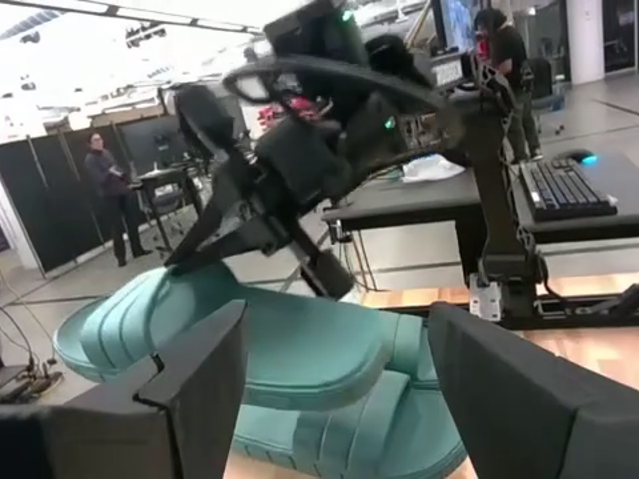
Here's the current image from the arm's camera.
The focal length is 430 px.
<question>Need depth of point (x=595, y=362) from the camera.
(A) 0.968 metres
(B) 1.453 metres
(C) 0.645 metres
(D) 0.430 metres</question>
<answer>(C) 0.645 metres</answer>
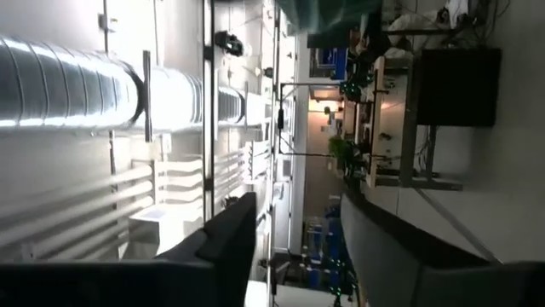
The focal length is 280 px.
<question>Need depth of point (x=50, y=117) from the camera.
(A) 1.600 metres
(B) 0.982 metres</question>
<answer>(A) 1.600 metres</answer>
